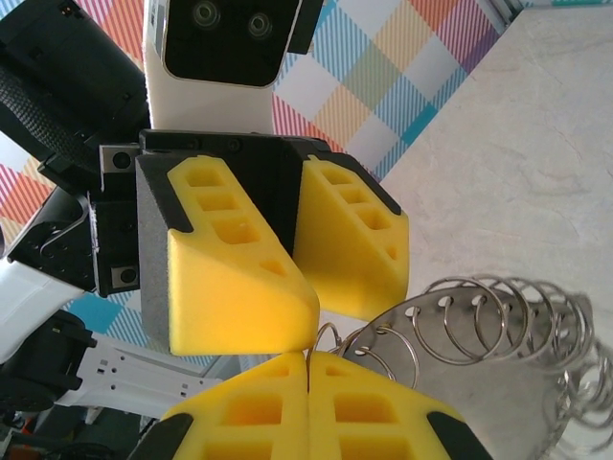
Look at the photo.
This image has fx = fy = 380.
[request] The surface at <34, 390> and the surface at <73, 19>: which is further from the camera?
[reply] The surface at <34, 390>.
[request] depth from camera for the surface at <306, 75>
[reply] ~0.652 m.
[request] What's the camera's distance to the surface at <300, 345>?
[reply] ~0.088 m.
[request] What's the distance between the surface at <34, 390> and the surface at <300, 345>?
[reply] ~0.418 m.
